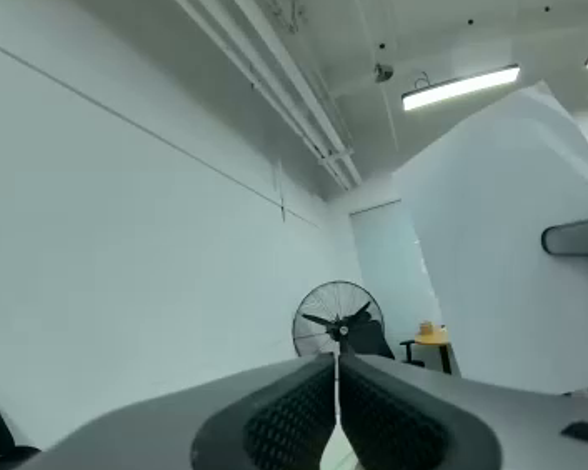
pixel (302, 79) camera range (metres):
1.6
distance pixel (302, 79) to pixel (340, 189) (metres):
2.0
pixel (340, 189) behind pixel (232, 260) (depth) (metres):
2.0
pixel (320, 39) distance from lens (metres):
2.3
pixel (154, 219) depth (from camera) (metres):
1.1
camera range to pixel (212, 370) (metres):
1.1
pixel (99, 222) depth from viewpoint (metres):
0.8
